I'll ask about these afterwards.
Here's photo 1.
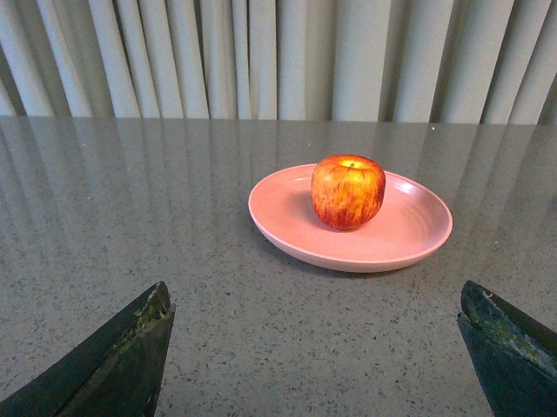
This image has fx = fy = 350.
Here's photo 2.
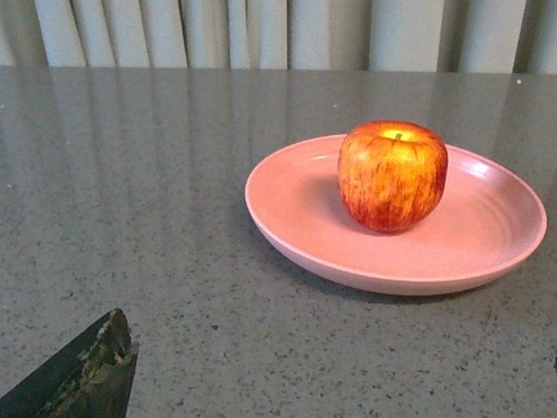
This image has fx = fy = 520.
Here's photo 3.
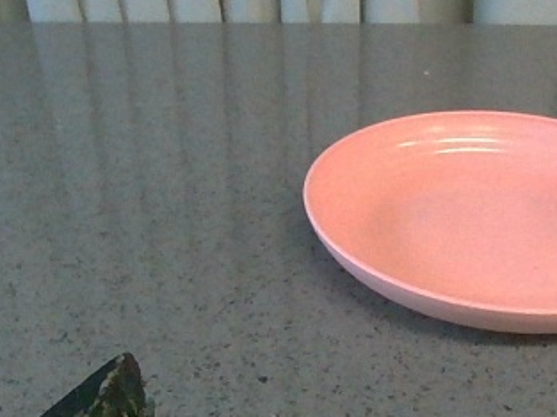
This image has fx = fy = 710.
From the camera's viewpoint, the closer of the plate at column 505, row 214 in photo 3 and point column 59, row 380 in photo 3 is point column 59, row 380 in photo 3.
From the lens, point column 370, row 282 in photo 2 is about 27 centimeters away.
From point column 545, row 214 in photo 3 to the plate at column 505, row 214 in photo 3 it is 2 centimeters.
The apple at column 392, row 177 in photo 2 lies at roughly 30 centimeters from the camera.
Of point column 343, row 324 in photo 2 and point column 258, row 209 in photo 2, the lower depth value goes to point column 343, row 324 in photo 2.
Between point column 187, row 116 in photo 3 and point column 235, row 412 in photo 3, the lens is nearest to point column 235, row 412 in photo 3.
